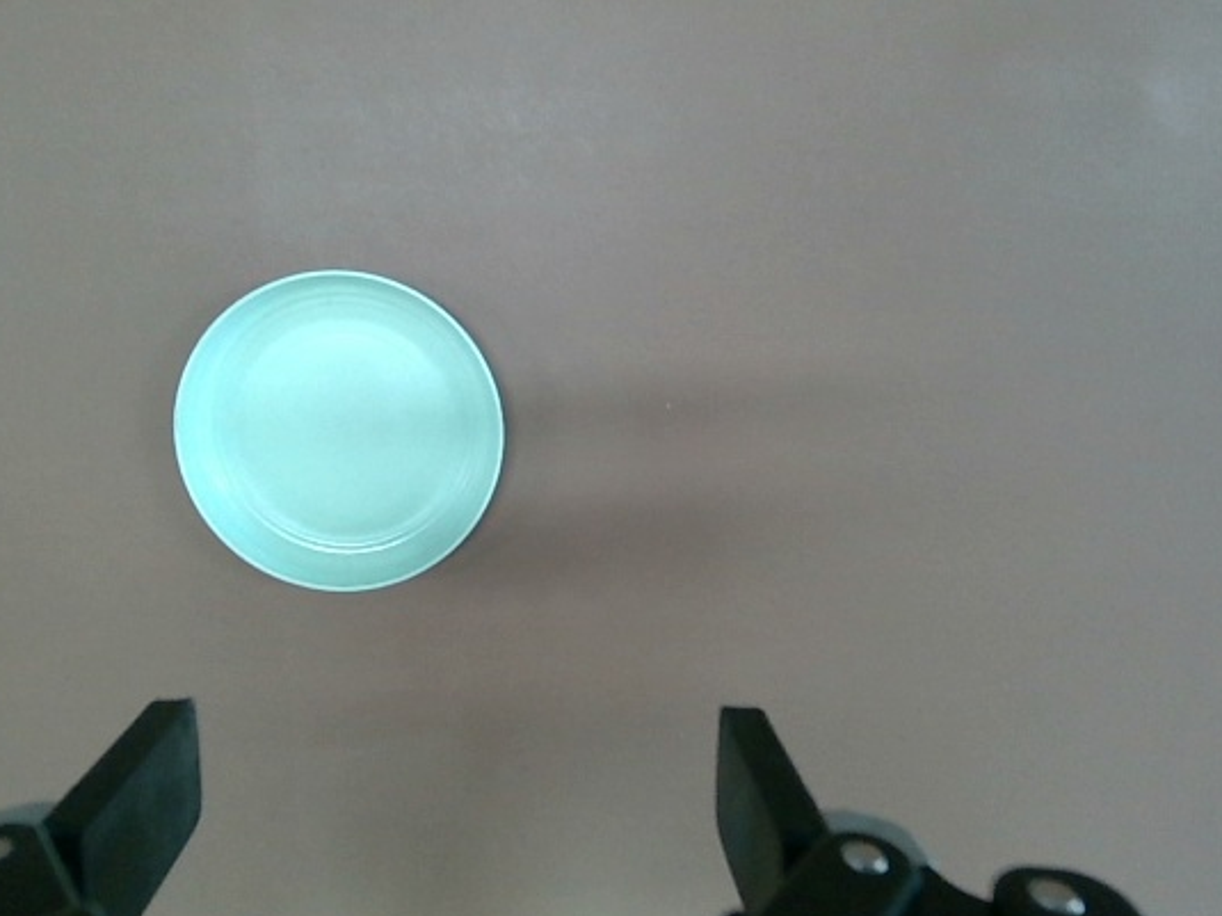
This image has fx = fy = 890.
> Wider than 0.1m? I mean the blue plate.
Yes
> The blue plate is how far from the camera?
0.551m
